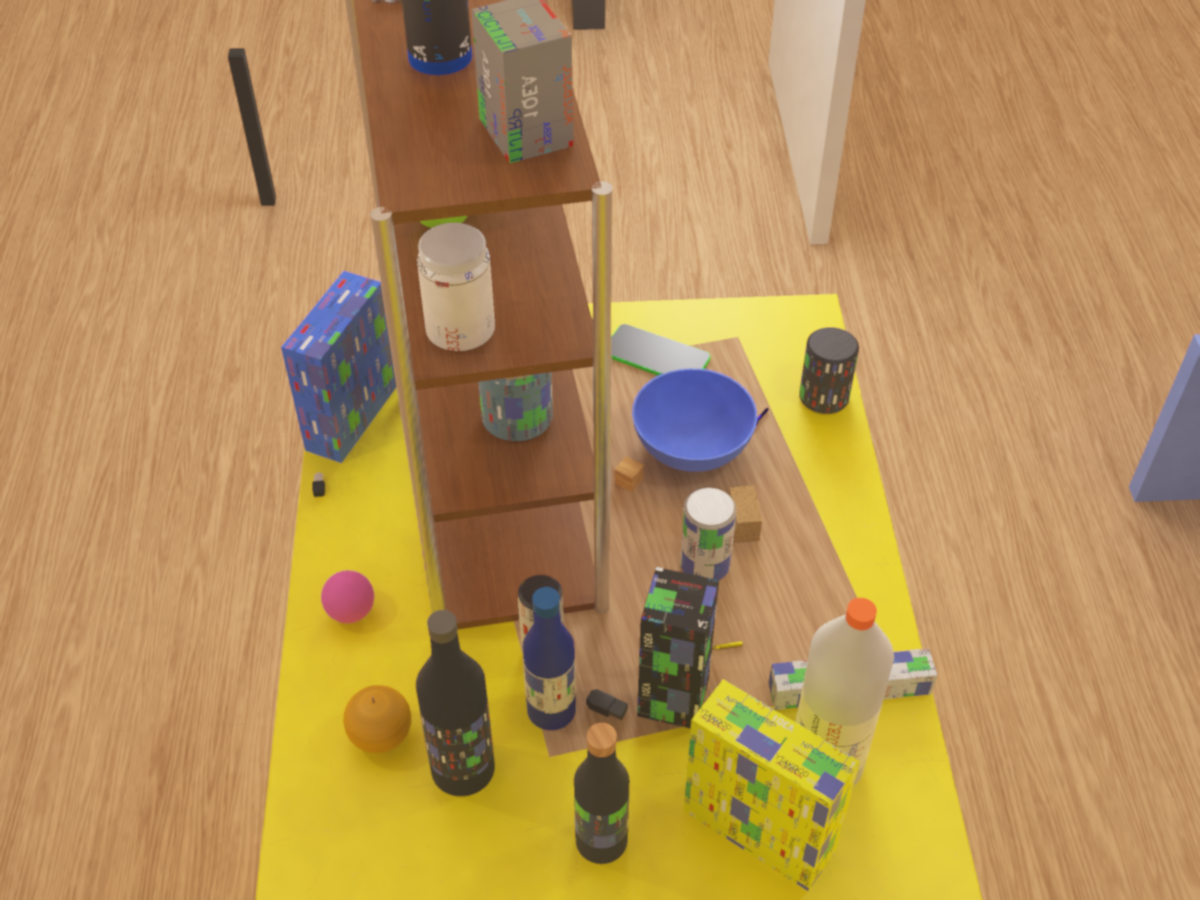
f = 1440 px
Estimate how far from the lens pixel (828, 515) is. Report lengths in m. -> 1.95m
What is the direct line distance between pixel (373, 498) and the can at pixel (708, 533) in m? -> 0.48m
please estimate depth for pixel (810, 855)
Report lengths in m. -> 1.54m
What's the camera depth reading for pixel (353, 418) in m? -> 2.00m
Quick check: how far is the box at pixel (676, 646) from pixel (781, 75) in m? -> 2.25m
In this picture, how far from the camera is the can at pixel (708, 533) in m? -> 1.79m
